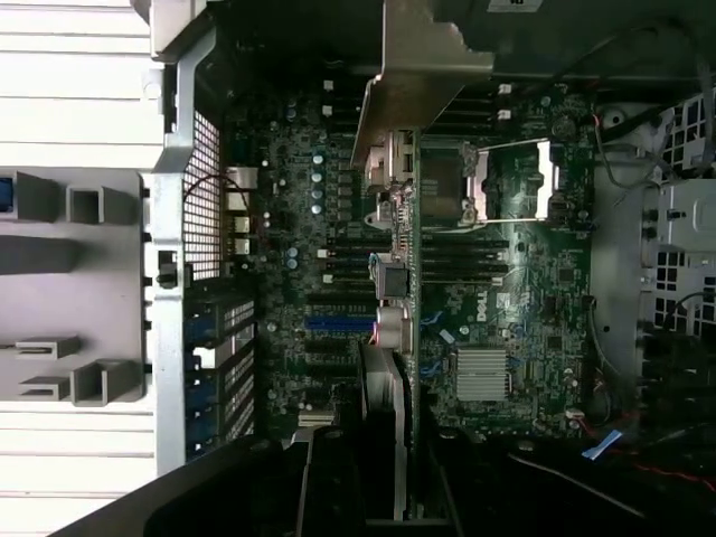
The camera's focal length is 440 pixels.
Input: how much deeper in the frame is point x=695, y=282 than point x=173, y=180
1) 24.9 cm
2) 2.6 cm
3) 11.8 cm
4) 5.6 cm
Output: 3
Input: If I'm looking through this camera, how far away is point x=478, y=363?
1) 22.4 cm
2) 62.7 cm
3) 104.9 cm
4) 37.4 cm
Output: 4
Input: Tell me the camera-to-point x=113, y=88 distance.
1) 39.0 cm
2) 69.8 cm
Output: 1
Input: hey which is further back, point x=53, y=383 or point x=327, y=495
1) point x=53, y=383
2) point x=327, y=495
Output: 1
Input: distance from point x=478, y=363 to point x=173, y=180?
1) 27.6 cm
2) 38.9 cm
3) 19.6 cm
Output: 1
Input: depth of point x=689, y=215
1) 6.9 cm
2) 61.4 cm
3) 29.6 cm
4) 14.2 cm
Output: 3
